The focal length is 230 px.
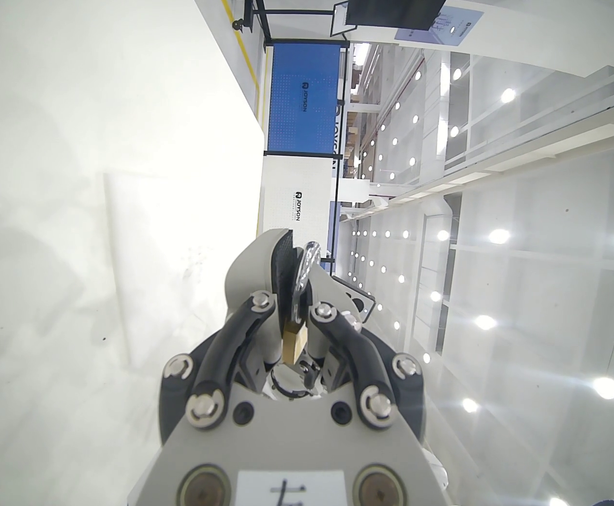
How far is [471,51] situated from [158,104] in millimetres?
3992

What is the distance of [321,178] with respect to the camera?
3.05 meters

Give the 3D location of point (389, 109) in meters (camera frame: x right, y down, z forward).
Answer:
(3.029, -5.284, 8.454)

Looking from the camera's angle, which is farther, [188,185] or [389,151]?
[389,151]

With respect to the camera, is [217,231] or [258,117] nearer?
[217,231]

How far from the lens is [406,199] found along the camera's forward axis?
8310mm

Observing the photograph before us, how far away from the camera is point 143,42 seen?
190 millimetres

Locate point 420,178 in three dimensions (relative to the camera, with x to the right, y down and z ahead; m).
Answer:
(3.760, -2.478, 7.701)

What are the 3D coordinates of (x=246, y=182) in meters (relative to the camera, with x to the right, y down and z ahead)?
(-0.149, -0.173, 0.560)

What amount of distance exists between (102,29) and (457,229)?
836.8cm

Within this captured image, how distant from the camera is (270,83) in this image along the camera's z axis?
9.458 feet

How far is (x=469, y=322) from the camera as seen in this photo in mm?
6296

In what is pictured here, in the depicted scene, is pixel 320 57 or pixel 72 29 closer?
pixel 72 29

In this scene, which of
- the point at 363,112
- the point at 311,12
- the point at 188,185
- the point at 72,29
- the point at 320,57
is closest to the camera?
the point at 72,29

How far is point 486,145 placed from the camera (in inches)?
243.34

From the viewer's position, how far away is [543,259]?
488.7 cm

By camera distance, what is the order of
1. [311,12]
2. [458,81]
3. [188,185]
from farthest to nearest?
[458,81] → [311,12] → [188,185]

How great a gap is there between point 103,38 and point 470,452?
9.16m

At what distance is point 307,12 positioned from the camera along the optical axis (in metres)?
2.11

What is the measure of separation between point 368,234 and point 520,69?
632.5cm

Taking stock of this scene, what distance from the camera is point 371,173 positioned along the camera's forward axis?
9.02 meters

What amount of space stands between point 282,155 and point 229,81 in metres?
2.84

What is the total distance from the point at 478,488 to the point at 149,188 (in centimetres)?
932.3
